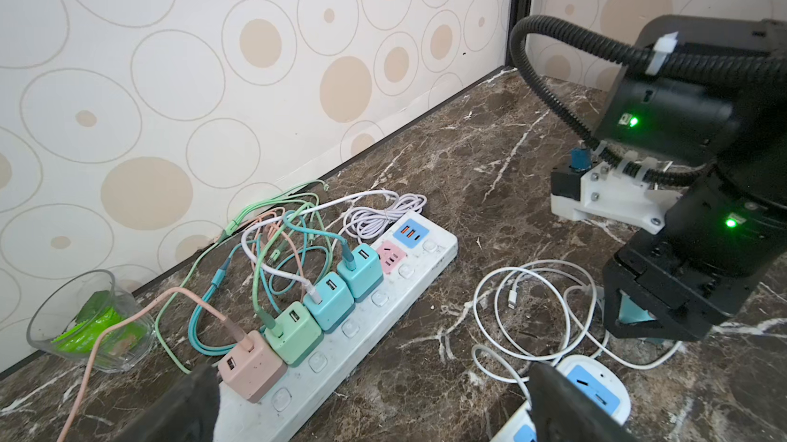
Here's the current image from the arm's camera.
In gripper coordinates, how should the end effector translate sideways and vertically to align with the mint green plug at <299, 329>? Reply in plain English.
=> The in-plane displacement from the gripper axis to the mint green plug at <299, 329> amounts to 0.07 m left and 0.13 m down.
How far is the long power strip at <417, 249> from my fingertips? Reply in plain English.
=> Close to 0.28 m.
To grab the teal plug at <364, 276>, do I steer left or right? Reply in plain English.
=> My answer: left.
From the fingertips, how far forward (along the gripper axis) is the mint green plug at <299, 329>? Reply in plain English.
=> The mint green plug at <299, 329> is 0.14 m ahead.
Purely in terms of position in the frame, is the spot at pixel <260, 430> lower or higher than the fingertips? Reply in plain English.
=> The spot at pixel <260, 430> is lower in the frame.
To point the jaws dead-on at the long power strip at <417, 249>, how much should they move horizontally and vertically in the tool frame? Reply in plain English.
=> Aligning the claw with the long power strip at <417, 249> in the gripper's frame takes 0.05 m right and 0.12 m down.
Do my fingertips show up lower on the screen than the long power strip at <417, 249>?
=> Yes.
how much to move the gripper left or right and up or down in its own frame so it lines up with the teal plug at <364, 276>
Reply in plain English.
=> The in-plane displacement from the gripper axis to the teal plug at <364, 276> amounts to 0.01 m left and 0.12 m down.
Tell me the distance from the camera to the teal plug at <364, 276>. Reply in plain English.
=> The teal plug at <364, 276> sits about 0.32 m away.
